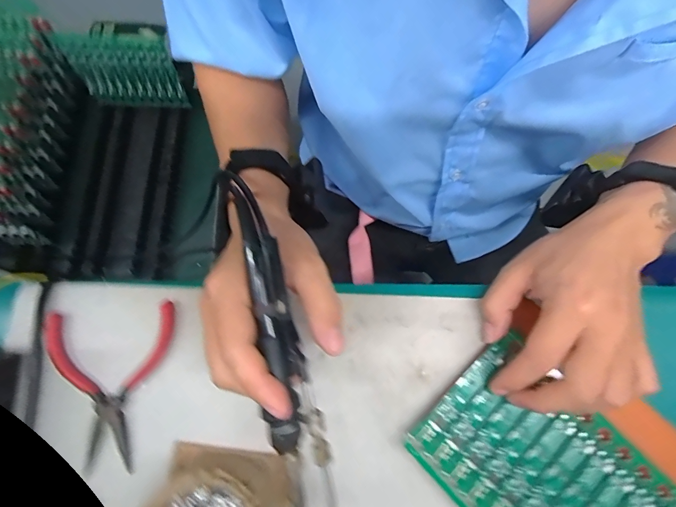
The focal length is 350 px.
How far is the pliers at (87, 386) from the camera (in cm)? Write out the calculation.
Edges: (169, 301), (85, 475)
Physical span parallel to the image plane ≈ 14.7 cm
Span in the image = √((169 - 85)² + (475 - 301)²) = 193 px
Depth = focal length · physical span / span in the image = 350 · 14.7 / 193 = 26.7 cm
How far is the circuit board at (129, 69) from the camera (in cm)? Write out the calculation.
Edges: (54, 34), (188, 104)
Physical span parallel to the image plane ≈ 24.2 cm
Span in the image = √((188 - 54)² + (104 - 34)²) = 151 px
Depth = focal length · physical span / span in the image = 350 · 24.2 / 151 = 56.1 cm
